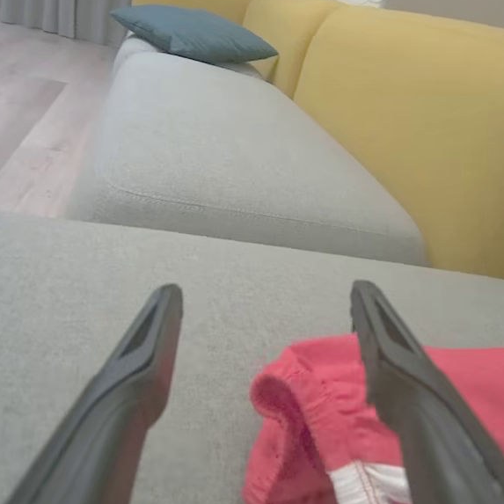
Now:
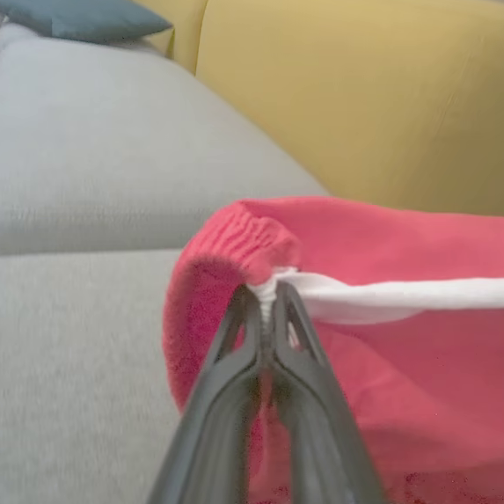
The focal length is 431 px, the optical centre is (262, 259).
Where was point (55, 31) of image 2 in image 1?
[173, 48]
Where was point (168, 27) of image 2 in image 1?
[274, 54]
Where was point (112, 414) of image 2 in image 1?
[212, 361]
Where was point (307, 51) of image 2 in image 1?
[409, 85]
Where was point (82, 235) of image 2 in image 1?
[183, 221]
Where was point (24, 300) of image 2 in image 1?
[141, 258]
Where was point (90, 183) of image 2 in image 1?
[196, 177]
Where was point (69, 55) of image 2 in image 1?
[184, 69]
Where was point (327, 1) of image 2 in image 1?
[436, 39]
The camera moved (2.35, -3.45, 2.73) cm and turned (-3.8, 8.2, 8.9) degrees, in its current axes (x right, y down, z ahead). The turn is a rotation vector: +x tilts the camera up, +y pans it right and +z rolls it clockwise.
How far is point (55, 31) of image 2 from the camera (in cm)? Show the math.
Same point in image 1: (173, 48)
Lens distortion: too large to triangulate
Depth by eye: about 132.0 cm
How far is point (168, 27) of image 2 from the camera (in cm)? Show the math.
Same point in image 1: (274, 54)
Lens distortion: small
With the camera's turn undone = (274, 54) rotated by (3.8, -8.2, -8.9) degrees = (176, 21)
Shift in x = 176 - 168 = 8 px, too small to triangulate
Depth by eye: about 160.9 cm
